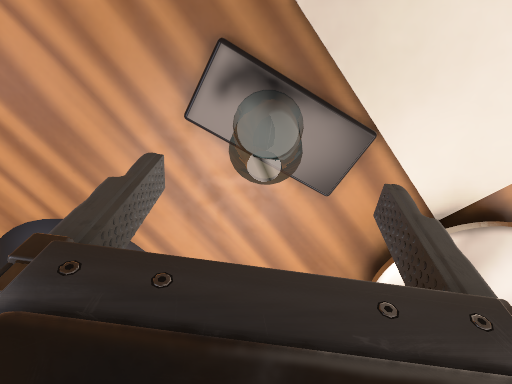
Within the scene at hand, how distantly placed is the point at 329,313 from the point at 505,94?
256mm

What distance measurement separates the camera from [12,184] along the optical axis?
30.9 cm

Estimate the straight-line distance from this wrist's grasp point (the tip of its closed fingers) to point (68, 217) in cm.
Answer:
9.2

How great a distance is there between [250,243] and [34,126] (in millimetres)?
224

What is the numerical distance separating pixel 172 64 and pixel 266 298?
224 millimetres

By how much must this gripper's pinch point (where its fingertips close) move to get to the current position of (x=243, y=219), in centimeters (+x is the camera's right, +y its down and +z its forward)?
(-2.0, 3.0, 14.7)

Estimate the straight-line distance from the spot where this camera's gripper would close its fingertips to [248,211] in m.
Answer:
0.14

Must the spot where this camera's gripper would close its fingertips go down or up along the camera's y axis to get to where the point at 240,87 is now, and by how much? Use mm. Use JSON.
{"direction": "up", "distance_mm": 77}

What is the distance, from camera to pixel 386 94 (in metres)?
0.24

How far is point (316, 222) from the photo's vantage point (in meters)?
0.31

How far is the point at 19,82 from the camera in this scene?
0.26 m

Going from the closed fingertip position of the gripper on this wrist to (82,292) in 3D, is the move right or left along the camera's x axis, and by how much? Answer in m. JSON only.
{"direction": "left", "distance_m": 0.044}

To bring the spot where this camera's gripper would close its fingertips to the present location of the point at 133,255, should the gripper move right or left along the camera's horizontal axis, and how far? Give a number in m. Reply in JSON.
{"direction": "left", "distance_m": 0.037}

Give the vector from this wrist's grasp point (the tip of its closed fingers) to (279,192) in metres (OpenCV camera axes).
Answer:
(0.014, 0.004, 0.130)

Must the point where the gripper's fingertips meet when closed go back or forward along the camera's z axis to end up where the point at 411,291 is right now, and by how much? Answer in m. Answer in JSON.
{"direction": "back", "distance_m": 0.088}

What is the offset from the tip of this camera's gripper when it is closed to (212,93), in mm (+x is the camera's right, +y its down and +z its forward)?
(-42, -73, 82)

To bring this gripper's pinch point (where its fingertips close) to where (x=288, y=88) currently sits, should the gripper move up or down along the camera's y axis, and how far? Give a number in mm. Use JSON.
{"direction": "up", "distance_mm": 75}

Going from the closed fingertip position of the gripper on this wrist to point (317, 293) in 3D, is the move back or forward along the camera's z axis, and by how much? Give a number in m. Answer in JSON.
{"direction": "back", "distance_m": 0.092}

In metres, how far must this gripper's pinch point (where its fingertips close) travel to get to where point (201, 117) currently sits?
0.12

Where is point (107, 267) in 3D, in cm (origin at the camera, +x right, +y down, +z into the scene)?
(-3.4, 1.7, 7.2)
